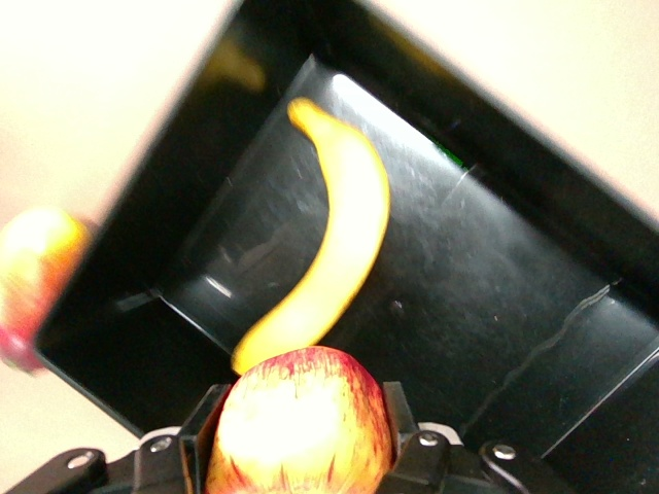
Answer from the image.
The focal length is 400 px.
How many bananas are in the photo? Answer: One
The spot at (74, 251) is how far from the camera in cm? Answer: 27.9 cm.
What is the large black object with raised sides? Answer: It is an open black box or bin.
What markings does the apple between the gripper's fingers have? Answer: Red streaks over yellow
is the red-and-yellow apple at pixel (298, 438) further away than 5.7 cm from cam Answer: Yes.
